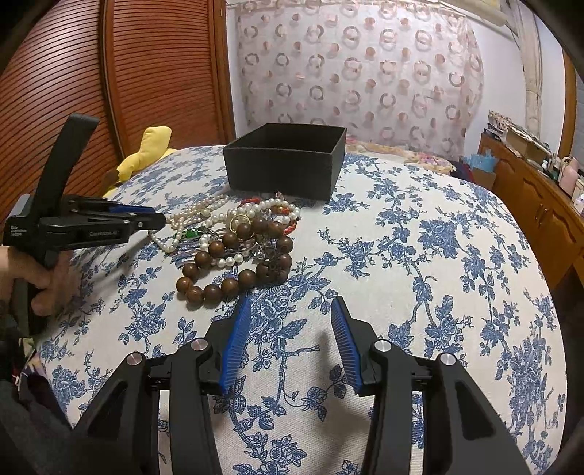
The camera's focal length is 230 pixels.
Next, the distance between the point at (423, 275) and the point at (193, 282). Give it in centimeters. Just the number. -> 18.6
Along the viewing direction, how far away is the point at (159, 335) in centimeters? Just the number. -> 13.1
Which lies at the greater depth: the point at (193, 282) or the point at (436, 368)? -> point at (193, 282)
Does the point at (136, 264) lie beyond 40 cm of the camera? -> no
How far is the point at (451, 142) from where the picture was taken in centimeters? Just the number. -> 148.4
